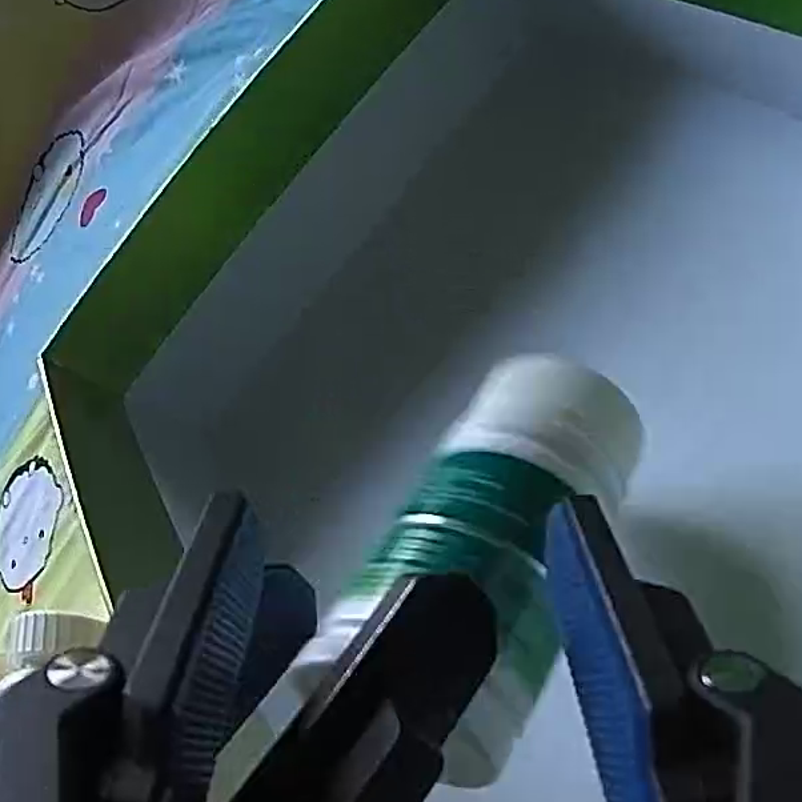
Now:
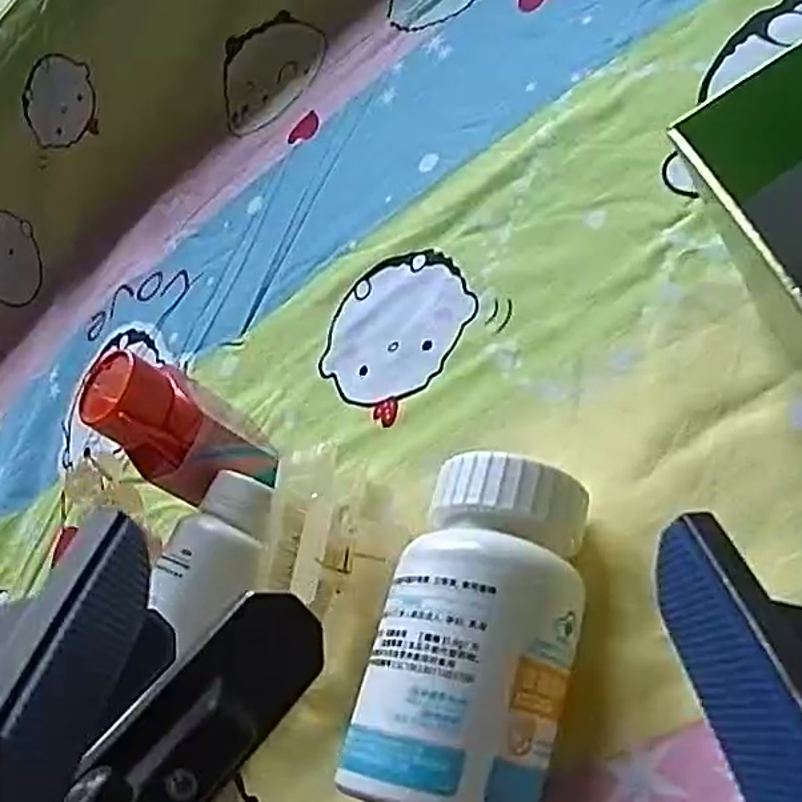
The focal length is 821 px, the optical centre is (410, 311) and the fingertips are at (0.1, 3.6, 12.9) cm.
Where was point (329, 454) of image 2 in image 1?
[5, 635]
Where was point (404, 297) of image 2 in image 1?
[27, 499]
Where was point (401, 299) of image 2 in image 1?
[26, 500]
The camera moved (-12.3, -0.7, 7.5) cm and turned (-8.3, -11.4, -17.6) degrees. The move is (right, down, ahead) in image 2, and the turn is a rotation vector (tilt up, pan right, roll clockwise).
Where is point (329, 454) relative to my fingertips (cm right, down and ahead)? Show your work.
In image 1: (5, 635)
Lens distortion: too large to triangulate
Estimated depth ≈ 29.4 cm
Right of the camera = (x − centre x) × depth ÷ focal length = (329 − 410) × 29.4 ÷ 821 = -2.9 cm
Down from the camera = (y − centre y) × depth ÷ focal length = (454 − 311) × 29.4 ÷ 821 = 5.1 cm
Offset = (right, down, depth) − fingertips = (-2.9, 5.1, 29.4) − (0.1, 3.6, 12.9) = (-3.0, 1.5, 16.5) cm
Between the fingers? no
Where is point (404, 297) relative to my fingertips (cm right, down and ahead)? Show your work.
In image 1: (27, 499)
Lens distortion: too large to triangulate
Estimated depth ≈ 33.4 cm
Right of the camera = (x − centre x) × depth ÷ focal length = (404 − 410) × 33.4 ÷ 821 = -0.2 cm
Down from the camera = (y − centre y) × depth ÷ focal length = (297 − 311) × 33.4 ÷ 821 = -0.6 cm
Offset = (right, down, depth) − fingertips = (-0.2, -0.6, 33.4) − (0.1, 3.6, 12.9) = (-0.3, -4.2, 20.5) cm
Between the fingers? no
